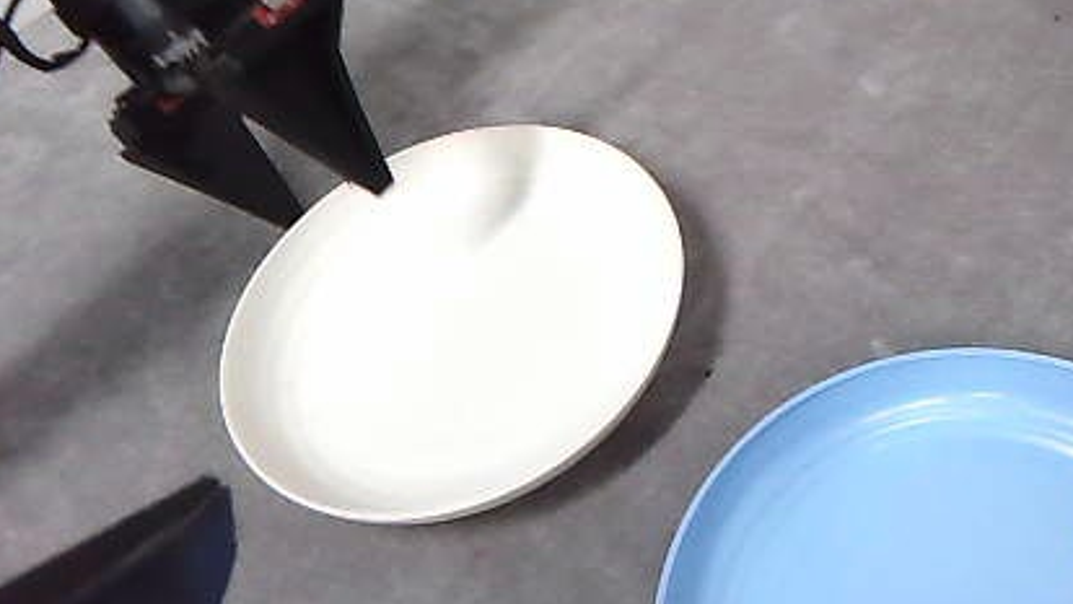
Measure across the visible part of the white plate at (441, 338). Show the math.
Actual size: about 19.3 cm
Edges: (240, 447), (669, 205)
Apparent size = sqrt((669 - 240)^2 + (447 - 205)^2) = 493 px
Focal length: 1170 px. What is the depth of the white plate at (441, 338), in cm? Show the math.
Distance = focal length * actual size / apparent size = 1170 * 19.3 / 493 = 45.8 cm
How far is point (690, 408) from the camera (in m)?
0.447
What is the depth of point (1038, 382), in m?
0.402
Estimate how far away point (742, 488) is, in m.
0.403
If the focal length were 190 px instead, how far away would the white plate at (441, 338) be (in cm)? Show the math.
Distance = focal length * actual size / apparent size = 190 * 19.3 / 493 = 7.4 cm
